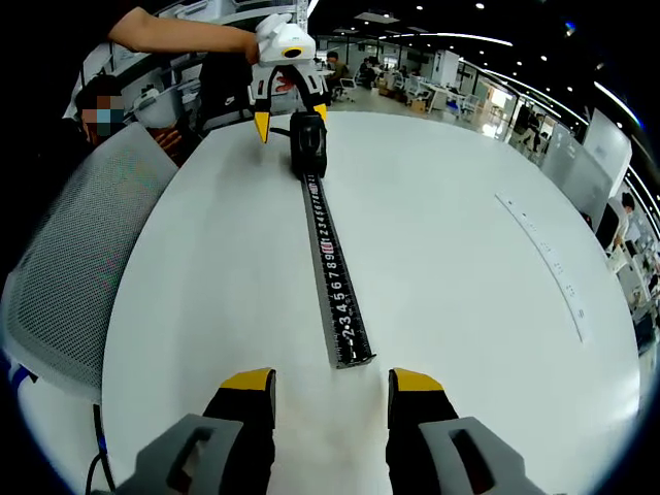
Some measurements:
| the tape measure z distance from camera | 15 cm |
